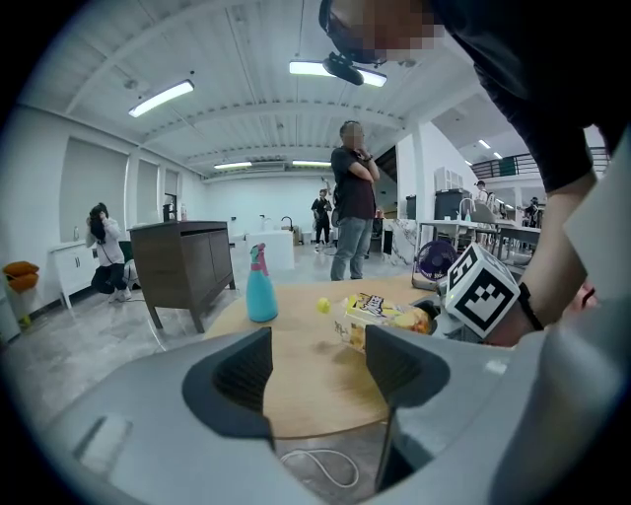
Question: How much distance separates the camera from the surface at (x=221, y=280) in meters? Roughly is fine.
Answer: ~1.2 m

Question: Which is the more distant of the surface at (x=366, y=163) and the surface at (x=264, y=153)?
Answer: the surface at (x=264, y=153)

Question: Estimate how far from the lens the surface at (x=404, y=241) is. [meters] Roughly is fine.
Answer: ~2.3 m

